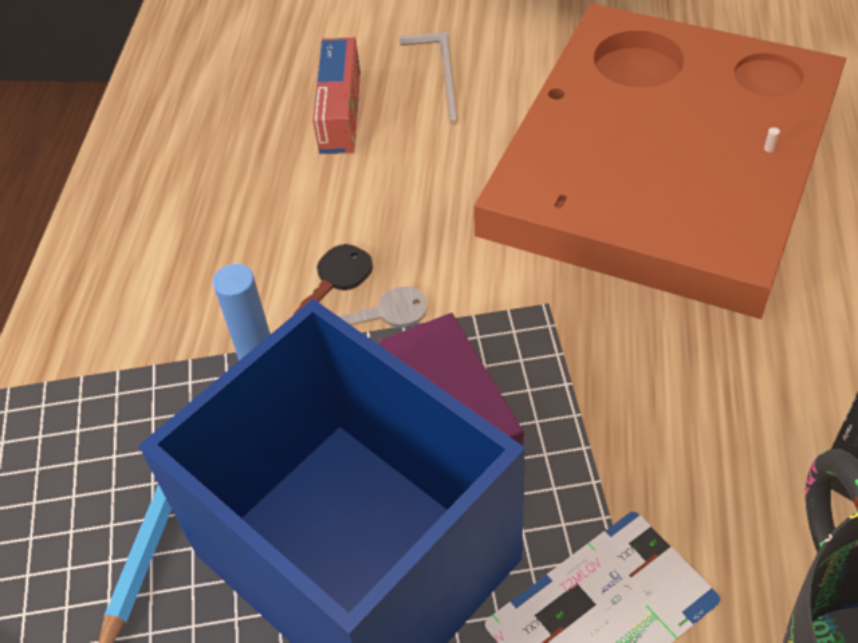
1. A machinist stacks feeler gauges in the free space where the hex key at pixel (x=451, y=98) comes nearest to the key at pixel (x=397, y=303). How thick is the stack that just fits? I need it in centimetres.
About 12.9 cm.
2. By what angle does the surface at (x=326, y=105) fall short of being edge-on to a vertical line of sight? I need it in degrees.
About 90 degrees.
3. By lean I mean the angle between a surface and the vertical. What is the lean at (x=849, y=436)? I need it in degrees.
About 0 degrees.
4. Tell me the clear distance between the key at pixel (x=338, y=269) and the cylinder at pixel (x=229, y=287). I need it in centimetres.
About 2.4 cm.
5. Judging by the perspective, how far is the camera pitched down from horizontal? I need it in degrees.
About 52 degrees.
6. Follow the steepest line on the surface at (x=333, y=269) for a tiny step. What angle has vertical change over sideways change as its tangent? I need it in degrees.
About 0 degrees.
